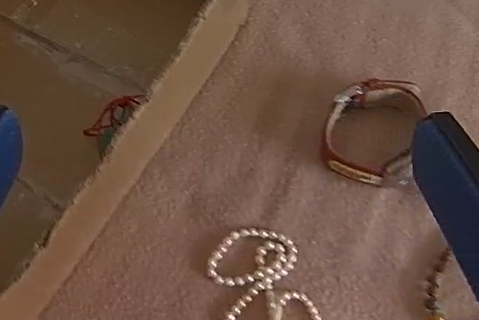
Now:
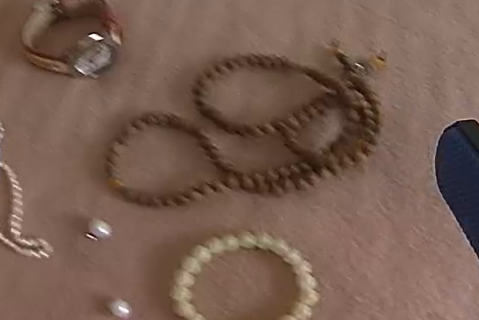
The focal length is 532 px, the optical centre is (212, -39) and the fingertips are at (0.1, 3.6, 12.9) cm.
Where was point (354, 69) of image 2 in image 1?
out of view
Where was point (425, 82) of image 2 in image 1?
out of view
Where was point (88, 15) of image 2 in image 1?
[389, 106]
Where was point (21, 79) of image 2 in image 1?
[314, 186]
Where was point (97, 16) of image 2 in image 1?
[400, 110]
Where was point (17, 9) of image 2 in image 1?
[295, 87]
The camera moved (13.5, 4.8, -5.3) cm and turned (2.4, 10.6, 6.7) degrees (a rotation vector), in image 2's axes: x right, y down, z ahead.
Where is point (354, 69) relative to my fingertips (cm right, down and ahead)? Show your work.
Match in image 1: out of view, so can't triangulate
Depth ≈ 29.2 cm
Right of the camera ≈ 8.1 cm
Down from the camera ≈ 6.2 cm
Offset = (right, down, depth) - fingertips = (8.1, 6.2, 29.2) - (0.1, 3.6, 12.9) = (8.0, 2.6, 16.3) cm
Between the fingers? no
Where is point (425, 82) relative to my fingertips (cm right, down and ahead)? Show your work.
Match in image 1: out of view, so can't triangulate
Depth ≈ 28.9 cm
Right of the camera ≈ 12.5 cm
Down from the camera ≈ 7.1 cm
Offset = (right, down, depth) - fingertips = (12.5, 7.1, 28.9) - (0.1, 3.6, 12.9) = (12.4, 3.5, 16.0) cm
Between the fingers? no
